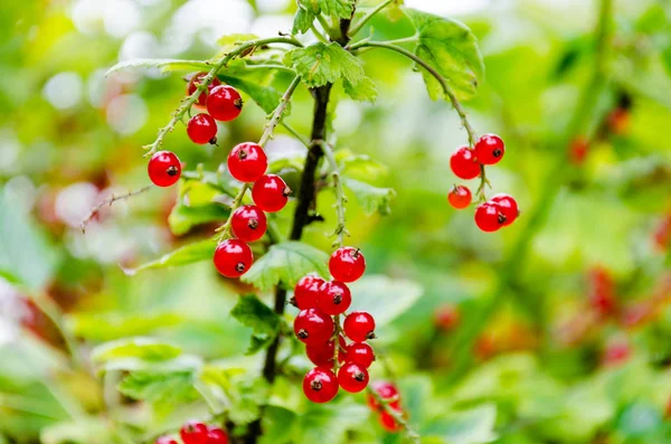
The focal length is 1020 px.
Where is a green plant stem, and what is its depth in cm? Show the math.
Location: (207, 83)
Edges: (144, 147), (290, 37)
Size in pixels = √((290 - 144)² + (147 - 37)²) = 183 px
Real size ≈ 4.2 cm
Depth = focal length × real size / size in pixels = 1020 × 4.2 / 183 = 23.4 cm
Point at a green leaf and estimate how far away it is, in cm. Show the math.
Location: (447, 54)
Edges: (415, 9), (472, 96)
Size in pixels = √((472 - 415)² + (96 - 9)²) = 104 px
Real size ≈ 2.7 cm
Depth = focal length × real size / size in pixels = 1020 × 2.7 / 104 = 26.5 cm
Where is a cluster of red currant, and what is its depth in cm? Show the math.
Location: (329, 329)
Edges: (333, 397), (334, 252)
Size in pixels = √((334 - 333)² + (397 - 252)²) = 145 px
Real size ≈ 3.5 cm
Depth = focal length × real size / size in pixels = 1020 × 3.5 / 145 = 24.6 cm
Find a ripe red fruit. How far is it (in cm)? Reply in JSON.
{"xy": [313, 326], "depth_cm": 24.4}
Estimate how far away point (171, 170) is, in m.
0.245
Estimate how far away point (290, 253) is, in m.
0.256
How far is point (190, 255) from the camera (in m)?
0.273
